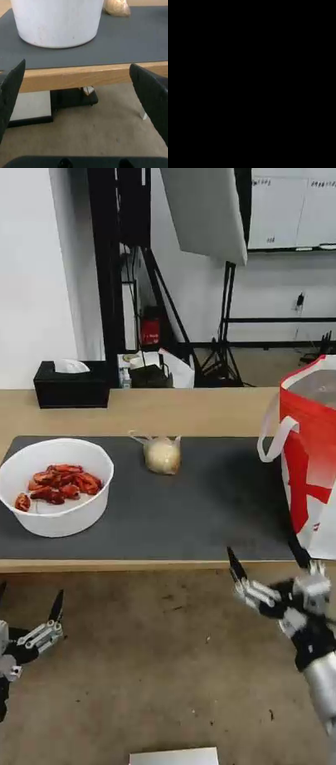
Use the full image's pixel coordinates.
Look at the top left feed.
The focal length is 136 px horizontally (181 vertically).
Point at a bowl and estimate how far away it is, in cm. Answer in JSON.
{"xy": [56, 8], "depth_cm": 23.9}
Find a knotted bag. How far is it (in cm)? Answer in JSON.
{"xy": [116, 3], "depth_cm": 44.4}
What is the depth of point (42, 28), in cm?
25.8
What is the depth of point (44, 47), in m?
0.28
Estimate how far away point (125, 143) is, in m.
1.04
